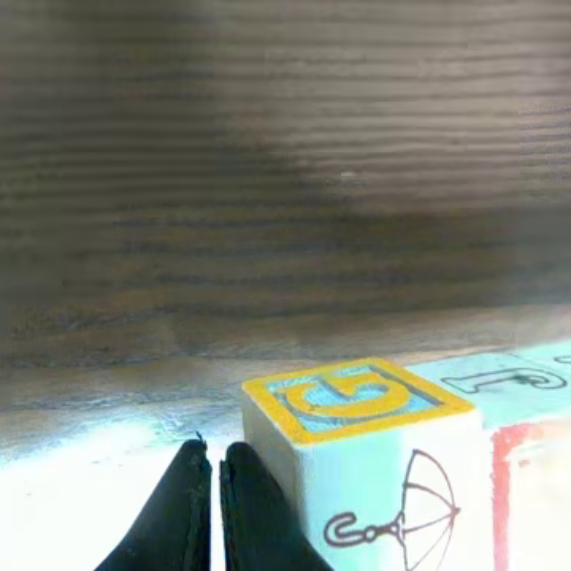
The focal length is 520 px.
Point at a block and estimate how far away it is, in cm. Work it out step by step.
Location: (367, 438)
Edges: (265, 464), (487, 464)
Span in the image = 487 - 265 = 222 px
Real span ≈ 3.6 cm
Depth = focal length * real span / span in the image = 520 * 3.6 / 222 = 8.4 cm
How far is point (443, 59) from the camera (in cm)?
14.7
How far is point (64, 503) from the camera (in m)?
0.129
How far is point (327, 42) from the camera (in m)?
0.138
